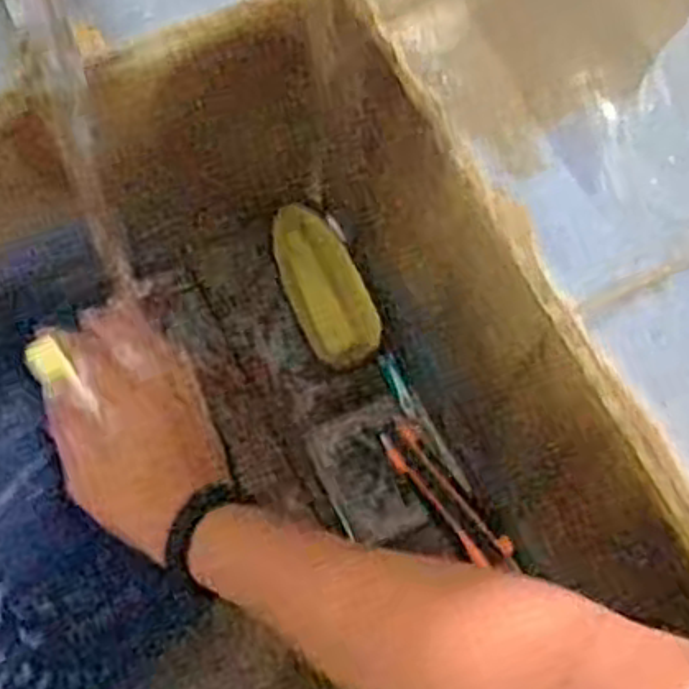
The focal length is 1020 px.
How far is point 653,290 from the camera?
0.543 m

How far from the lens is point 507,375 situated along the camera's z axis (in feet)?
2.168

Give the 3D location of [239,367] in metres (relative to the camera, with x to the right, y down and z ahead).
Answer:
(-0.083, 0.017, 0.800)

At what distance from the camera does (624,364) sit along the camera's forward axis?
527 mm

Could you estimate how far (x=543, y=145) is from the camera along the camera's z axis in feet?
1.868

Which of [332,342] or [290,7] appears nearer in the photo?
[290,7]

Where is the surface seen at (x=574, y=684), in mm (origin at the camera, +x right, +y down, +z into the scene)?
(81, 119, 369)

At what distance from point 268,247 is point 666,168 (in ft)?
1.265

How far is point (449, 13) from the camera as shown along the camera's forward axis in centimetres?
59.0

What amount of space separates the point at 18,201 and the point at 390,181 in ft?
0.815

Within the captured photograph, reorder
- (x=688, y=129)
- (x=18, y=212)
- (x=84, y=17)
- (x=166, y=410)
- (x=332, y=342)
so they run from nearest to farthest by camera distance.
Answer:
(x=688, y=129), (x=166, y=410), (x=84, y=17), (x=18, y=212), (x=332, y=342)

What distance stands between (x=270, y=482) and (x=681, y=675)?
46.4 centimetres

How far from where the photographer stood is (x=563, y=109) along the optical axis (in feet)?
1.895

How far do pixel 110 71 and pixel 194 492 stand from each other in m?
0.257

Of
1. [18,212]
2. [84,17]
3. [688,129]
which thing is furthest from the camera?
[18,212]

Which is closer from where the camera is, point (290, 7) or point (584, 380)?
point (584, 380)

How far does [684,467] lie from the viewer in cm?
51.6

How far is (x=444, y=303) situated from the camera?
71.2 cm

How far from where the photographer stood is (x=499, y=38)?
1.931 ft

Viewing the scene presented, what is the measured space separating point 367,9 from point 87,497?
0.323m

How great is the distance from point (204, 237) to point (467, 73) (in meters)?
0.301

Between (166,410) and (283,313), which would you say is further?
(283,313)

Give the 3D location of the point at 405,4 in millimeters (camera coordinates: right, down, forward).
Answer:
(36, -202, 596)
